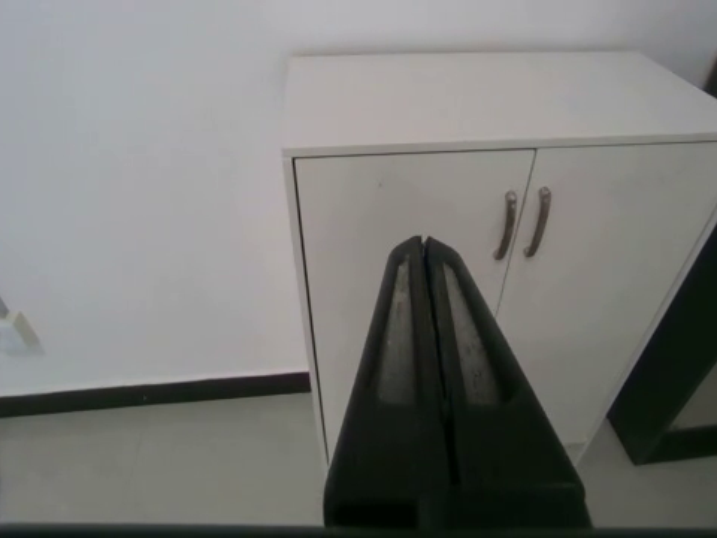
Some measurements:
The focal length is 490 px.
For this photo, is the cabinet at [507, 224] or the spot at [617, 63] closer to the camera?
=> cabinet at [507, 224]
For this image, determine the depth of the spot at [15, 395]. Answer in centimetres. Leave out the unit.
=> 111.9
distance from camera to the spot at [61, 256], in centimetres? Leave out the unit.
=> 88.8
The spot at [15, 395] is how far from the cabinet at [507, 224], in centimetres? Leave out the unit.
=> 114.5
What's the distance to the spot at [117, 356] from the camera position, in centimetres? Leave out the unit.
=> 106.9
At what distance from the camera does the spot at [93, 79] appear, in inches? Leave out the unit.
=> 27.6
